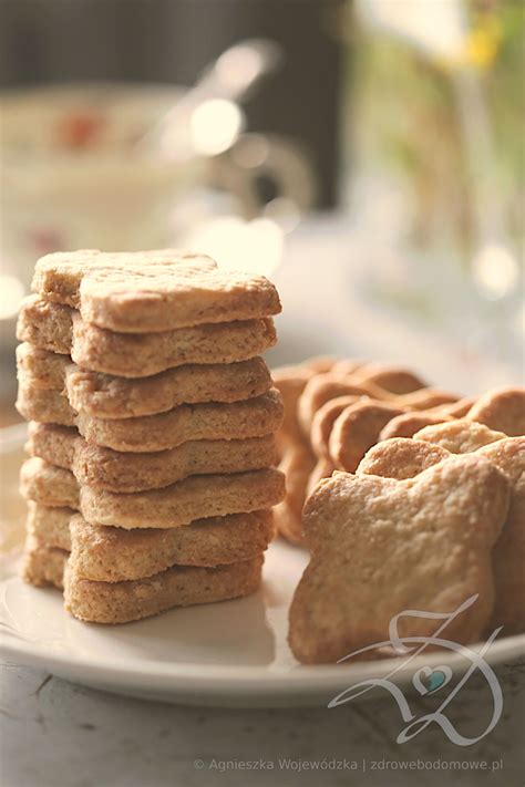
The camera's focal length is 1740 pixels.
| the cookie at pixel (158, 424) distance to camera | 0.401 m |
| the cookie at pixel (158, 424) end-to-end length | 0.062 m |
